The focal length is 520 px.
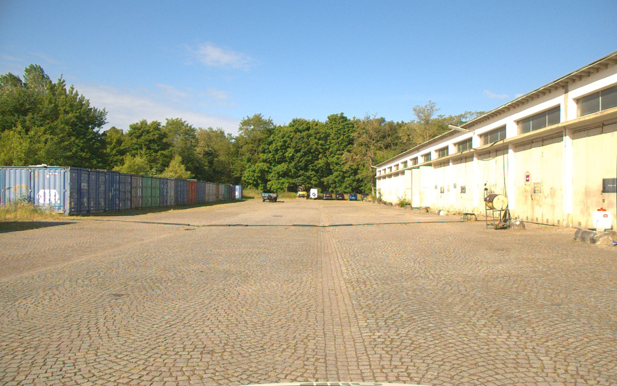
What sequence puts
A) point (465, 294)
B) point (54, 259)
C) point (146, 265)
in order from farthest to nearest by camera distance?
point (54, 259)
point (146, 265)
point (465, 294)

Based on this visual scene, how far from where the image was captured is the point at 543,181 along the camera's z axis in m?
23.0

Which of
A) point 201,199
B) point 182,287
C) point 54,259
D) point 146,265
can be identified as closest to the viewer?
point 182,287

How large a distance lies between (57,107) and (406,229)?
61956 mm

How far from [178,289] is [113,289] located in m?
0.97

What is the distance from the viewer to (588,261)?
1096cm

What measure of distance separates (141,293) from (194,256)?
4.81 meters

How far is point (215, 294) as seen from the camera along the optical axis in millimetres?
7940

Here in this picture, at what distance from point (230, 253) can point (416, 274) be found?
5.31m

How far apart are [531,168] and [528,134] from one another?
168 centimetres

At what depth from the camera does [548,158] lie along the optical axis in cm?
2258

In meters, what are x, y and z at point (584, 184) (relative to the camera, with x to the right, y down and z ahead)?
(10.18, -0.21, 19.48)

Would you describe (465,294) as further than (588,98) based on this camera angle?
No

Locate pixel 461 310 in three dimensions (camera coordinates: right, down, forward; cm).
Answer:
(190, 148, 668)

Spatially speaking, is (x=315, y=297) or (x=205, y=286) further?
(x=205, y=286)

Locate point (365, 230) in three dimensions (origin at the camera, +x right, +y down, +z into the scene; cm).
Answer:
(223, 166, 2234)

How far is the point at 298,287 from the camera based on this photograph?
8.61m

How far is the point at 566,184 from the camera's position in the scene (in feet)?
67.6

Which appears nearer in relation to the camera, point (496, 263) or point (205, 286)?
point (205, 286)

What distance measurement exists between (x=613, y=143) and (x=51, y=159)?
36.2m

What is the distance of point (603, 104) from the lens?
60.2 ft

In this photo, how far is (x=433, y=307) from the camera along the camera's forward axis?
23.2ft

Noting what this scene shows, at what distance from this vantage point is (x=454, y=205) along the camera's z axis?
38153mm
